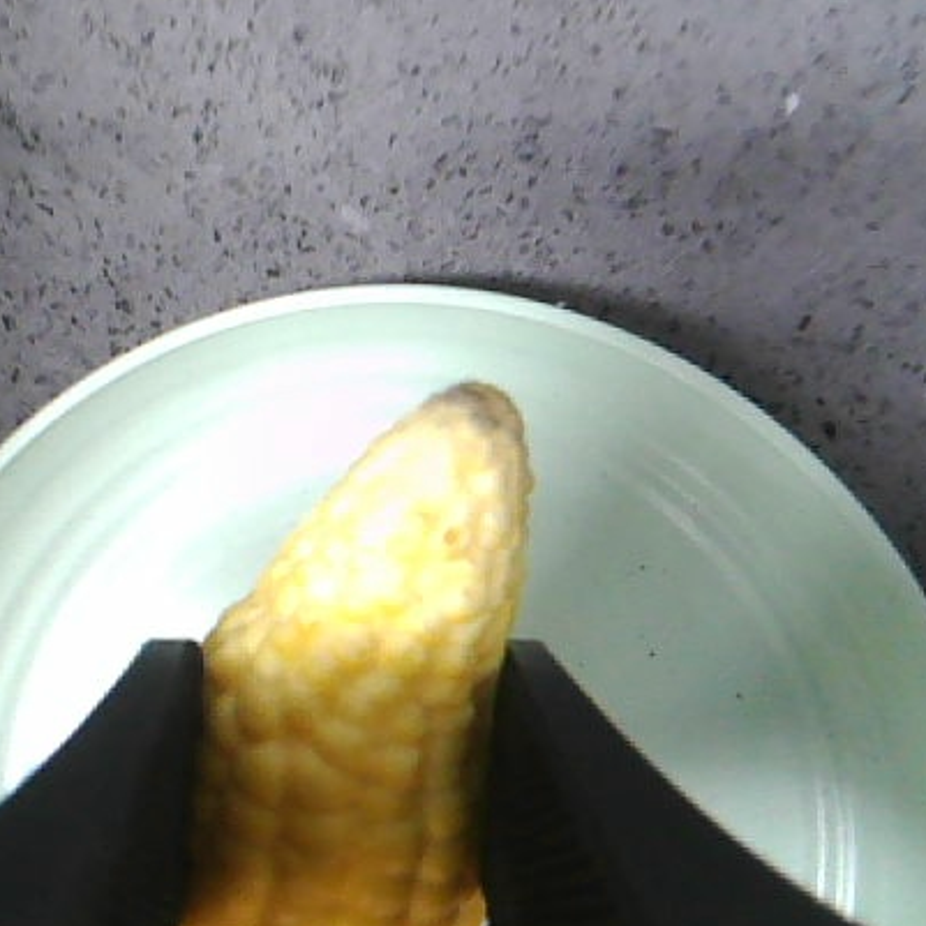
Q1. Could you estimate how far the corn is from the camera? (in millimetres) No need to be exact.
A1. 107 mm

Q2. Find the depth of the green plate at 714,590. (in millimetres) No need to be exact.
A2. 190 mm

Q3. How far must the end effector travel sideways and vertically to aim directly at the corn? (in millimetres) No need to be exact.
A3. left: 1 mm / down: 7 mm

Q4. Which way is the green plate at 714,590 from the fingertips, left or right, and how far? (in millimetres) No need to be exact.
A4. right: 61 mm

